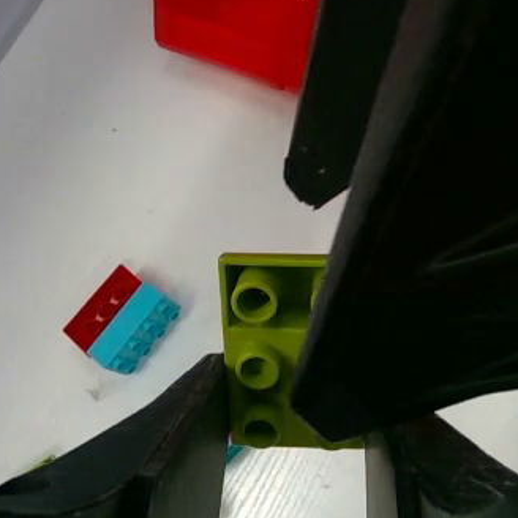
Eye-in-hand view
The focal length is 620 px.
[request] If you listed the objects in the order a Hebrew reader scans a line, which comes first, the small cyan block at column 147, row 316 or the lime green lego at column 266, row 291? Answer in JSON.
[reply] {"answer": "the lime green lego"}
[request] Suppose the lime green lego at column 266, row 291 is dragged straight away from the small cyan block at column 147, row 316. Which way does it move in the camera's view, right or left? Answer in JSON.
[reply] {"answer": "right"}
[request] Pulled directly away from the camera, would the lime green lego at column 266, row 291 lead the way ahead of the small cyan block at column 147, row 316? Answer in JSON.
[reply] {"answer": "no"}
